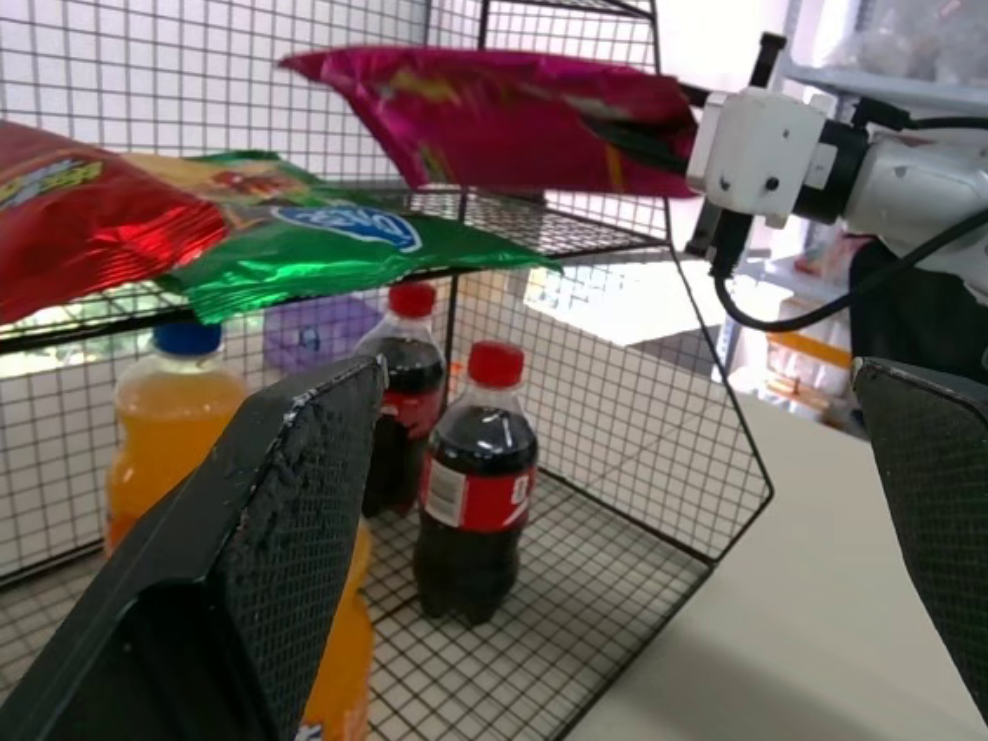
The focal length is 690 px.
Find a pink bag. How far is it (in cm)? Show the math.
Location: (473, 119)
Endpoints: (484, 189), (489, 50)
Size in the image = sqrt((489 - 484)^2 + (189 - 50)^2) = 139 px
True size: about 7.0 cm
Distance = focal length * true size / size in the image = 690 * 7.0 / 139 = 34.7 cm
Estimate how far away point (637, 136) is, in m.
0.32
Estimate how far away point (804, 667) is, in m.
0.38
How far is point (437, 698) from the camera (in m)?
0.32
